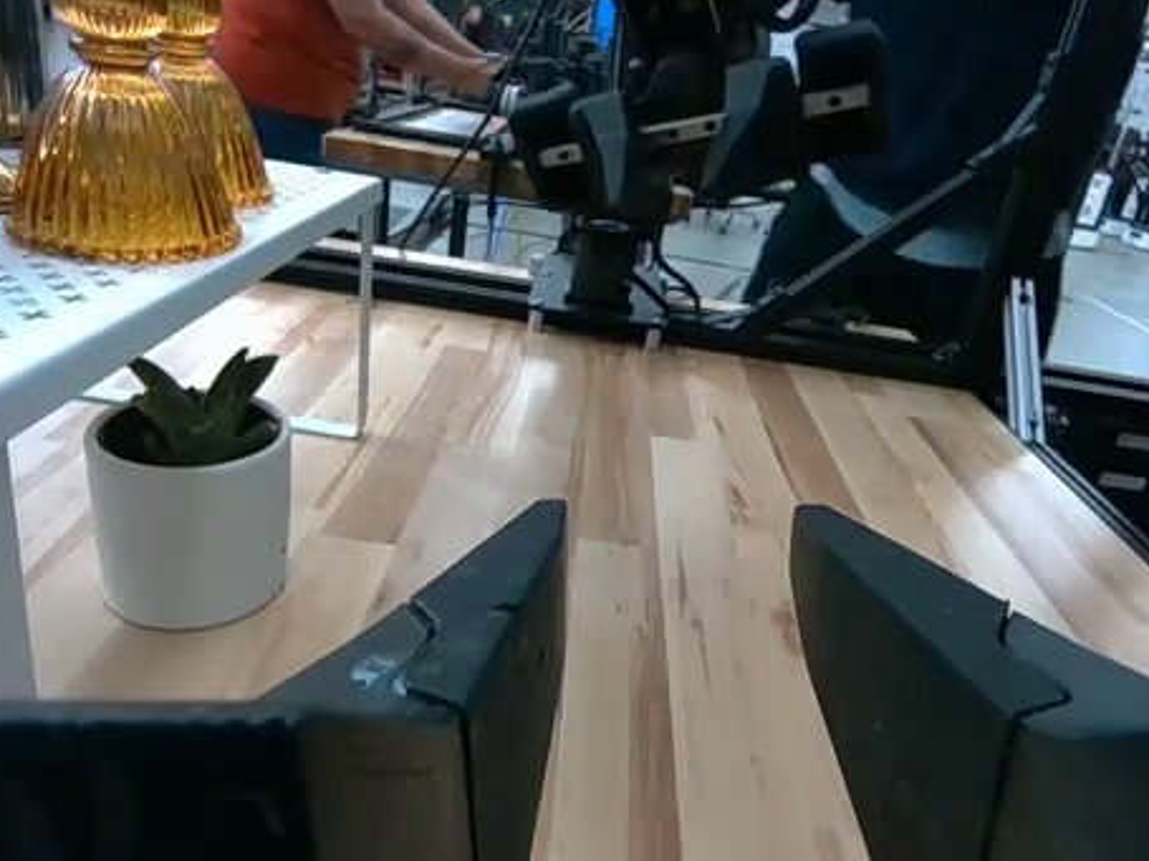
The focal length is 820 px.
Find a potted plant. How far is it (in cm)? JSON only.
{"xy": [185, 445], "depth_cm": 32.3}
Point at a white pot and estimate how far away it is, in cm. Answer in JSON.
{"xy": [190, 521], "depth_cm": 31.6}
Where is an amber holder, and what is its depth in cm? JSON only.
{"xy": [122, 200], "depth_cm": 25.9}
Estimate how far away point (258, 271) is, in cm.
30.0
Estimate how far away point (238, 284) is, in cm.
28.5
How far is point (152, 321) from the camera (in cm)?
23.9
